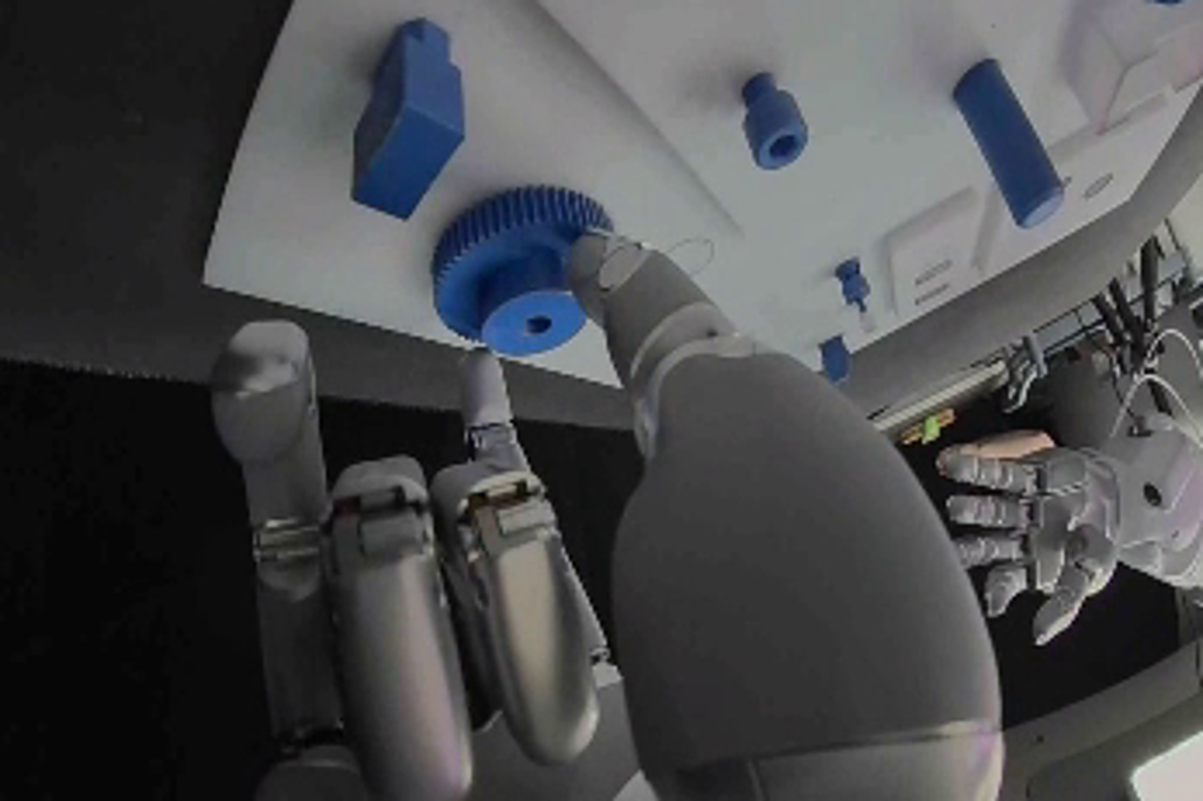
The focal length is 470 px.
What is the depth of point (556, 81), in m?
0.095
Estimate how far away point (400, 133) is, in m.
0.068
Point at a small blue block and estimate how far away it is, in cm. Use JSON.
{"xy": [403, 116], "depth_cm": 6.5}
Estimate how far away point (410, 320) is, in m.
0.157
